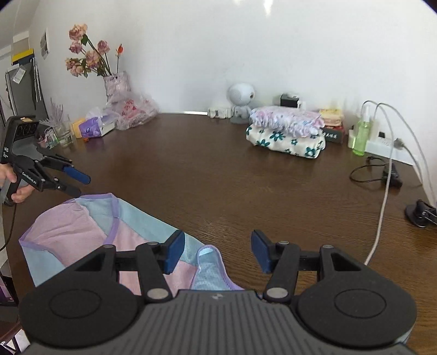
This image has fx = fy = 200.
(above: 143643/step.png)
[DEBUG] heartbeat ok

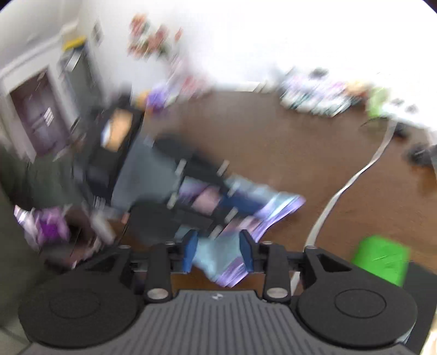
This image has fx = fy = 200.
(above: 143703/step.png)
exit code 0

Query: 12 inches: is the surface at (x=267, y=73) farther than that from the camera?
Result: Yep.
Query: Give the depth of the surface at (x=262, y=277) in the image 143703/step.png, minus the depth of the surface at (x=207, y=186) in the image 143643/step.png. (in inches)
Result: -6.8 inches.
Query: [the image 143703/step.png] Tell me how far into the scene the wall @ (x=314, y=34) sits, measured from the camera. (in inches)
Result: 20.7 inches.
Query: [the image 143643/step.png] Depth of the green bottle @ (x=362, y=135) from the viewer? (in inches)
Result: 15.5 inches.
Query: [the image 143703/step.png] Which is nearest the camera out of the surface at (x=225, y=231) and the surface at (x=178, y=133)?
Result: The surface at (x=225, y=231).
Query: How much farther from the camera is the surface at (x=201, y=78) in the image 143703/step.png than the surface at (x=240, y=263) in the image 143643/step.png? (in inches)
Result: 30.2 inches.
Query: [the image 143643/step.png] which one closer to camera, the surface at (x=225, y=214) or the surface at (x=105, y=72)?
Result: The surface at (x=225, y=214).
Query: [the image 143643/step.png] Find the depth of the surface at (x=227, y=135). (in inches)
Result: 22.1 inches.
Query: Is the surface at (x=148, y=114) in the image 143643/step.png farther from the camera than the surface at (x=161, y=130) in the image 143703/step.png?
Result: Yep.
